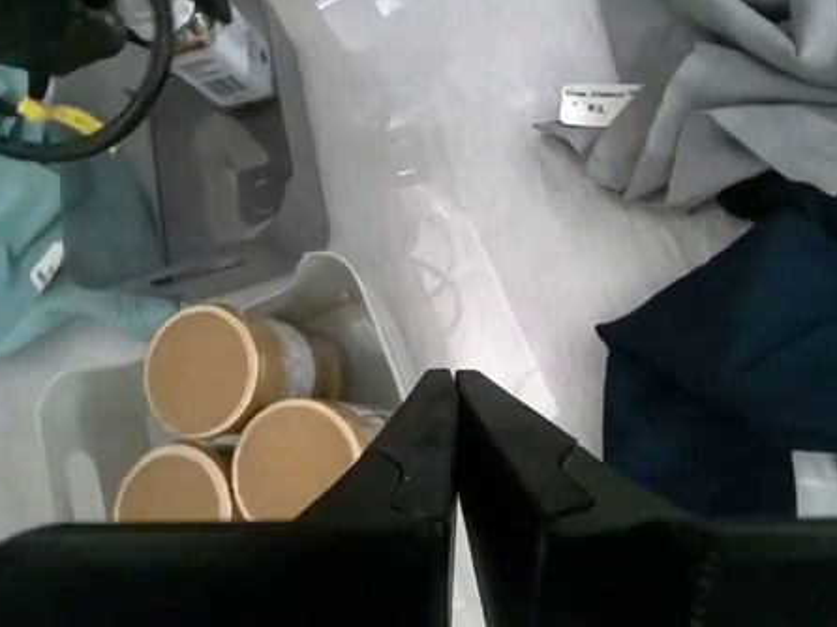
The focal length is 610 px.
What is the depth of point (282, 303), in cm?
33.7
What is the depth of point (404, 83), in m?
0.400
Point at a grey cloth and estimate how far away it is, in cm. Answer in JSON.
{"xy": [785, 47], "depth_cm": 26.5}
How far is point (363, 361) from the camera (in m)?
0.365
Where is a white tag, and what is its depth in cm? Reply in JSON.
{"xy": [592, 102], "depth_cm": 34.8}
